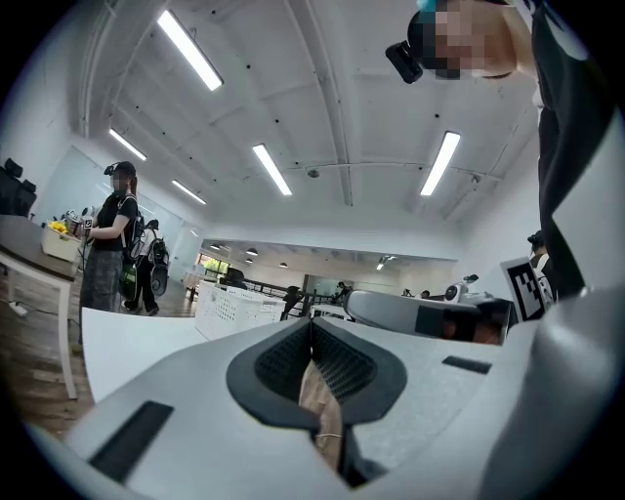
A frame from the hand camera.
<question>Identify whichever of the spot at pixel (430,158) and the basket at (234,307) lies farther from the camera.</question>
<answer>the spot at pixel (430,158)</answer>
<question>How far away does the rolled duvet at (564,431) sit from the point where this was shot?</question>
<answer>No rolled duvet in view, so I can't say.</answer>
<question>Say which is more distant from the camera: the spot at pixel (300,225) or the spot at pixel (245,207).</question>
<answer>the spot at pixel (245,207)</answer>
